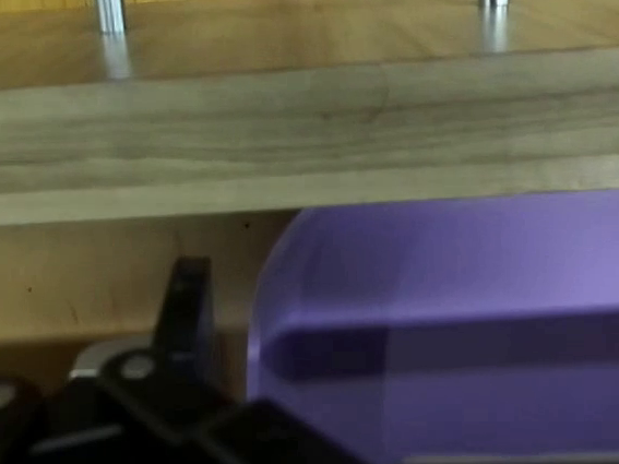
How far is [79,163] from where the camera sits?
0.154m

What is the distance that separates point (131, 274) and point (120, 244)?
0.011m

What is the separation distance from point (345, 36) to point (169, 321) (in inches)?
3.40

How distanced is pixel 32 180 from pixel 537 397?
0.636 feet

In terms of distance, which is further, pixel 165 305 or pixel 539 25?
pixel 539 25

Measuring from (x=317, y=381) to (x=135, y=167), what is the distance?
0.142 m

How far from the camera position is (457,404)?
0.280 metres

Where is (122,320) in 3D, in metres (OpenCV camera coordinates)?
(-0.065, 0.031, 0.278)

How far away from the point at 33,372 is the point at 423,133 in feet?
0.619

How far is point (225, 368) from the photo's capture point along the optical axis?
284mm

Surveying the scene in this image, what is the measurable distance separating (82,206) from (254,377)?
0.366 feet

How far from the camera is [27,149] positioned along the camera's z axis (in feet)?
0.499

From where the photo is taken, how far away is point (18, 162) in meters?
0.153

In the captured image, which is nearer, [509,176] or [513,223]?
[509,176]

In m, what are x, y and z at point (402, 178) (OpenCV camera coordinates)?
(0.018, -0.011, 0.160)

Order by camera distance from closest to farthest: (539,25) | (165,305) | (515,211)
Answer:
(165,305) < (539,25) < (515,211)

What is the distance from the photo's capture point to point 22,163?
15.3cm

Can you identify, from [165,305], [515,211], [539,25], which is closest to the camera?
[165,305]

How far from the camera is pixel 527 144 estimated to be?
15.8cm

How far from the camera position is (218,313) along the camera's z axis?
0.275 metres

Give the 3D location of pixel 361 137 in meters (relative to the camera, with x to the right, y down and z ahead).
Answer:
(0.010, -0.019, 0.156)

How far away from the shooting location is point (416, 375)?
27.9 centimetres

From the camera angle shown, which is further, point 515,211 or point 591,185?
point 515,211
